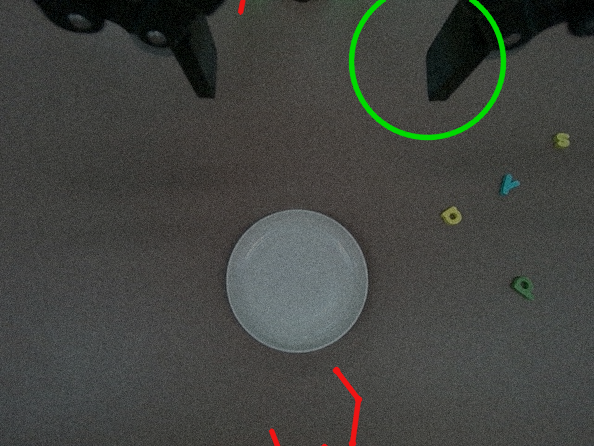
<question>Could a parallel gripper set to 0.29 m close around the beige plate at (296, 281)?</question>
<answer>Yes.</answer>
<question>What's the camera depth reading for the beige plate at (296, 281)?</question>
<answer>0.521 m.</answer>
